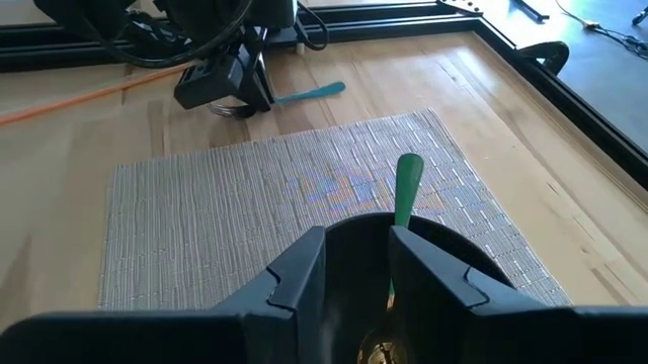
In the wrist camera view, aligning the jaws with the blue handle at x=310, y=93 takes a move of 0.036 meters left and 0.016 meters up.
The forward offset of the blue handle at x=310, y=93 from the gripper's fingertips along the gripper's axis is 0.330 meters.
